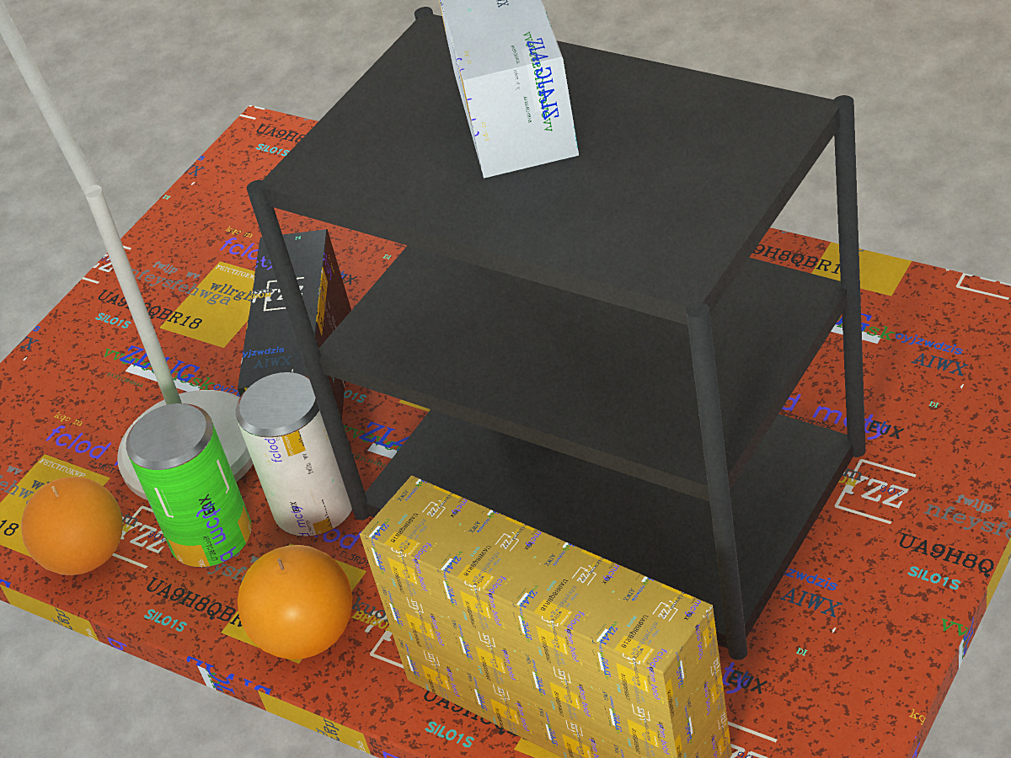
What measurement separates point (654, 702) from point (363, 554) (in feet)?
1.168

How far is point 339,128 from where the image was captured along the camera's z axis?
124.8 centimetres

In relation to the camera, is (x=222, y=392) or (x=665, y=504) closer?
(x=665, y=504)

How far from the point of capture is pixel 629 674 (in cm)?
112.3

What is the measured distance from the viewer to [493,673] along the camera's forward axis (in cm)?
123.6

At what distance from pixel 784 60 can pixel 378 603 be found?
2.044 meters

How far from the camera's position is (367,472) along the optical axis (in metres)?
1.478

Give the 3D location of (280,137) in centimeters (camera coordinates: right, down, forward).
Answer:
(-22.0, -23.5, 181.4)

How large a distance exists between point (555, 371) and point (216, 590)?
0.334 meters

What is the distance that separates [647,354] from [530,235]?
0.174 m

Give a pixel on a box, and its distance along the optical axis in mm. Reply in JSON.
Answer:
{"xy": [545, 632], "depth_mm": 1152}

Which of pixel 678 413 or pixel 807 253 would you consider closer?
pixel 678 413

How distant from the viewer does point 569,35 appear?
11.028ft

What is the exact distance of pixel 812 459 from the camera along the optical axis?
4.573 feet

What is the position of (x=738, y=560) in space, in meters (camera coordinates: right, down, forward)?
(0.167, 0.131, 1.338)

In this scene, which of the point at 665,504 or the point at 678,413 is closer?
the point at 678,413

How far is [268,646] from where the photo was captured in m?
1.322

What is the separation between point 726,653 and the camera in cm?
130.1
